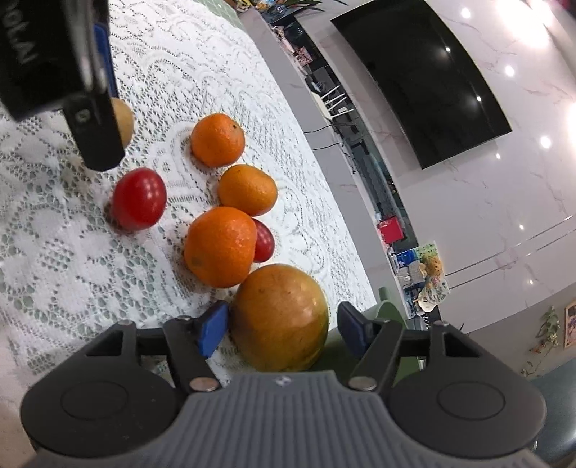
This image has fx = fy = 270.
Question: Which has more distance from the camera: the surface at (65, 249) or the surface at (356, 116)?
Answer: The surface at (356, 116).

Question: Which has more distance from the camera: the surface at (181, 229) or the surface at (372, 229)?
Answer: The surface at (372, 229).

Question: Depth to the surface at (397, 161), please. A rough figure will do.
Answer: Around 1.6 m.

Question: how about the surface at (348, 218), is it farther than 3.5 m from the camera
Answer yes or no.
Answer: No.

Question: What distance is the surface at (511, 309) from the camera at? A rough figure will do.
Answer: Around 1.4 m.

Question: Calculate the distance from the surface at (65, 249) to the surface at (511, 309). A rough figure will do.
Answer: Around 2.2 m.

